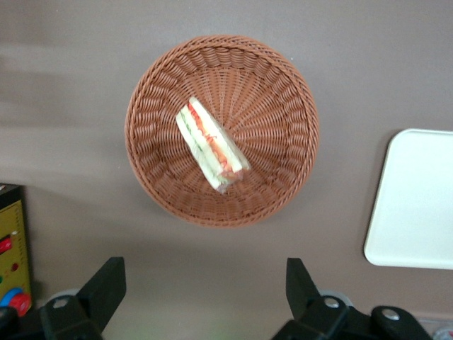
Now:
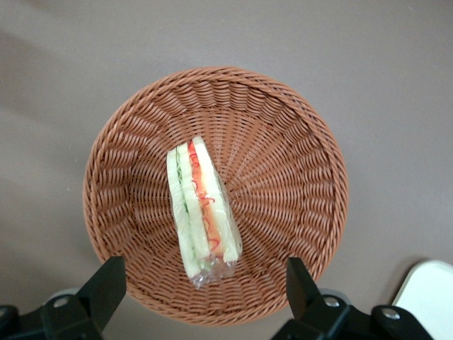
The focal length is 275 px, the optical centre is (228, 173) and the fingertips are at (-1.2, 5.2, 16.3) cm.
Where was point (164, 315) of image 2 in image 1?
[213, 227]
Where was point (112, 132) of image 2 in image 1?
[133, 115]
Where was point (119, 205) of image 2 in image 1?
[157, 165]
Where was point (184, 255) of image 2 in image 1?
[207, 176]
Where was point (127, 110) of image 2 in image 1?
[137, 97]
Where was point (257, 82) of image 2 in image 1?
[219, 41]
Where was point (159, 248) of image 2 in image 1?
[195, 186]
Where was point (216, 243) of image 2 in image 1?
[225, 162]
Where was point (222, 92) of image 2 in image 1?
[197, 58]
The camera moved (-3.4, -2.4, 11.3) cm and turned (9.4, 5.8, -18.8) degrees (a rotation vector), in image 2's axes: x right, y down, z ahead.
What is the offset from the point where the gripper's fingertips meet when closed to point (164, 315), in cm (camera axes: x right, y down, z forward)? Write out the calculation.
Match in image 1: (213, 227)
Lens distortion: small
Without the rotation = (213, 227) rotated by (-9.4, -5.8, 18.8) degrees = (159, 263)
Disparity in y = 263 - 315 = -52 px
Pixels from centre = 263 - 173 = 90 px
Depth = (focal length * move down - pixels from centre * move ahead) / disparity = (275 * (-2.4) - 90 * 11.3) / (-52) = (-660 - 1017) / (-52) = -1677 / (-52) = 32.2 cm
Right of the camera = (x - centre x) * depth / focal length = (164 - 228) * 32.2 / 275 = -7.5 cm
Down from the camera = (y - centre y) * depth / focal length = (315 - 173) * 32.2 / 275 = 16.6 cm
Offset = (right, down, depth) - fingertips = (-7.5, 16.6, 32.2) - (-1.2, 5.2, 16.3) = (-6.3, 11.4, 15.9) cm
If I closed now, would that point be between the fingertips? no
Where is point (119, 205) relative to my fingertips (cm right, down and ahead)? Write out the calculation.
Match in image 1: (157, 165)
Lens distortion: small
Without the rotation = (157, 165) rotated by (-9.4, -5.8, 18.8) degrees = (126, 182)
Disparity in y = 182 - 205 = -23 px
Pixels from centre = 182 - 173 = 9 px
Depth = (focal length * move down - pixels from centre * move ahead) / disparity = (275 * (-2.4) - 9 * 11.3) / (-23) = (-660 - 101.7) / (-23) = -761.7 / (-23) = 33.1 cm
Right of the camera = (x - centre x) * depth / focal length = (119 - 228) * 33.1 / 275 = -13.1 cm
Down from the camera = (y - centre y) * depth / focal length = (205 - 173) * 33.1 / 275 = 3.9 cm
Offset = (right, down, depth) - fingertips = (-13.1, 3.9, 33.1) - (-1.2, 5.2, 16.3) = (-11.9, -1.3, 16.8) cm
If I closed now, would that point be between the fingertips? no
